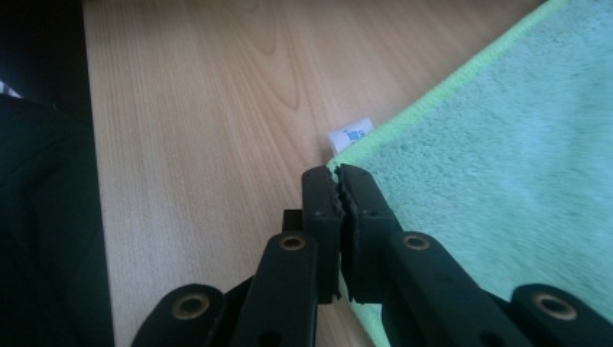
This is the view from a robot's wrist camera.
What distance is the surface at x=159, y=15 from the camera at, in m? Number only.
0.192
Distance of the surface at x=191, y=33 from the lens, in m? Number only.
0.185
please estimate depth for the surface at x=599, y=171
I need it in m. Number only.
0.107
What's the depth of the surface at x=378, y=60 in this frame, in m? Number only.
0.172
